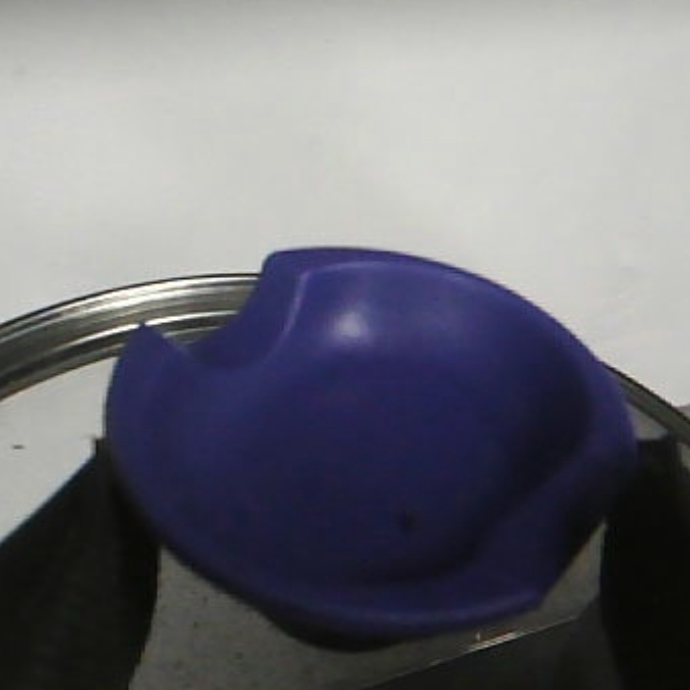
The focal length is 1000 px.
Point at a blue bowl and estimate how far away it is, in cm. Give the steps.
Pixel: (392, 450)
Endpoints: (205, 338), (567, 564)
Apparent span = √((567 − 205)² + (564 − 338)²) = 427 px
True span ≈ 5.1 cm
Depth = focal length × true span ÷ apparent span = 1000 × 5.1 ÷ 427 = 11.9 cm
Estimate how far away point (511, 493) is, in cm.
11.8
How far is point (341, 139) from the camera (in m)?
0.393
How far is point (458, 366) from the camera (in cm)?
13.0
